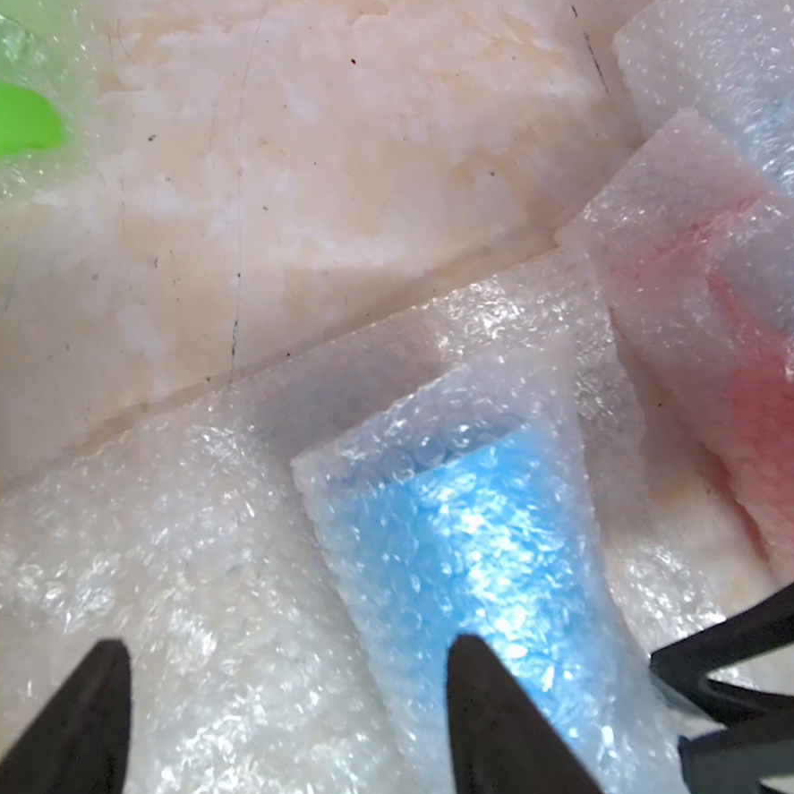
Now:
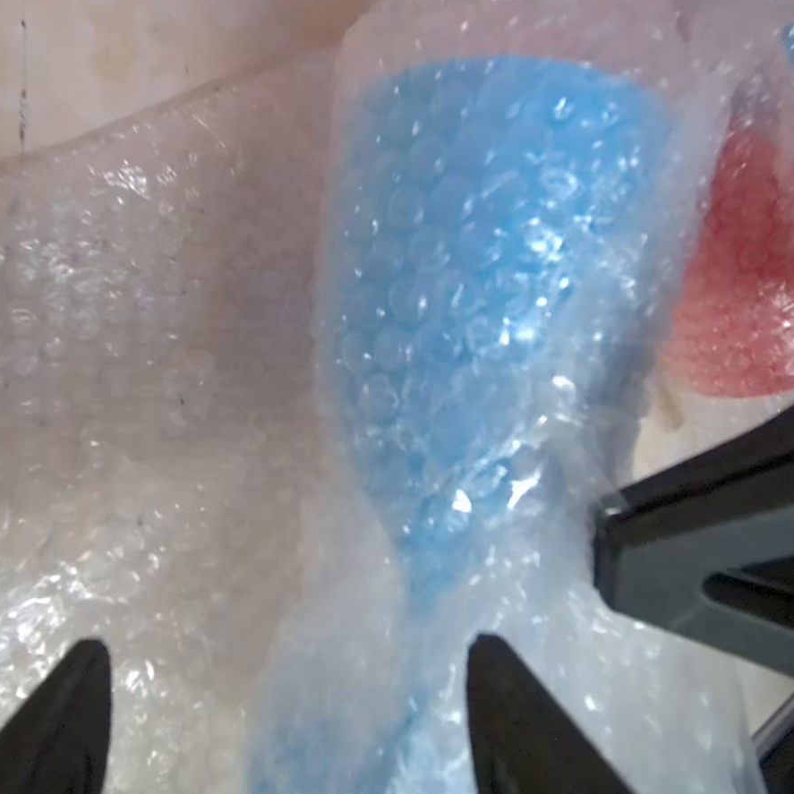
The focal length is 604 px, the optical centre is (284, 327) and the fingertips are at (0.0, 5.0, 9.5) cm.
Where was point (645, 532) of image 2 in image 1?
[711, 745]
